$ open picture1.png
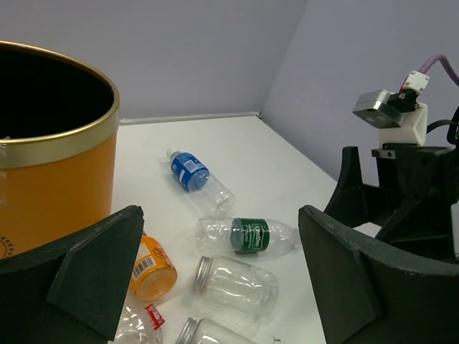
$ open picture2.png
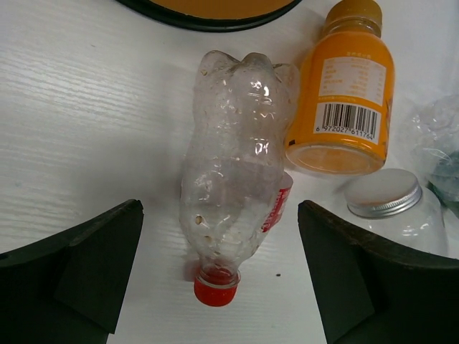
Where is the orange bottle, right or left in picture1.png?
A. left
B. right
A.
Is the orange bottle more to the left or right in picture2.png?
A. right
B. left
A.
